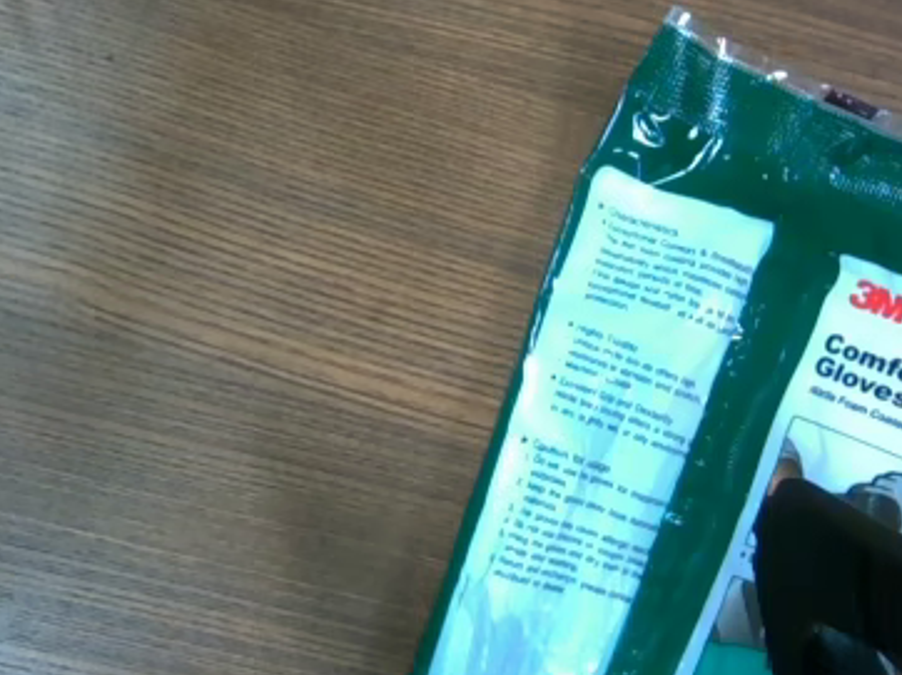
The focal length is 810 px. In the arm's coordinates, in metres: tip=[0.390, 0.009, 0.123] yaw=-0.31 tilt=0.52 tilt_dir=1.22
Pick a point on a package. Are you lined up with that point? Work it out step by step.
Package: at (786, 322)
Where the gripper would land: (319, 395)
Offset right in the image ≈ 0.127 m
Offset up in the image ≈ 0.022 m
Image right, in the arm's axes = (cos(yaw), sin(yaw)) = (cos(-0.31), sin(-0.31)) = (0.952, -0.305)
Image up, in the arm's axes = (-sin(yaw), cos(yaw)) = (0.305, 0.952)
Move = offset right · image right + offset up · image up = 0.127 · (0.952, -0.305) + 0.022 · (0.305, 0.952) = (0.128, -0.018) m
Target = tip + move = (0.390, 0.009) + (0.128, -0.018) = (0.518, -0.009) m
Length of the move = √(0.128² + (-0.018)²) = 0.129 m
Lined up (within 0.02 m)? 0.129 ≥ 0.02, so no
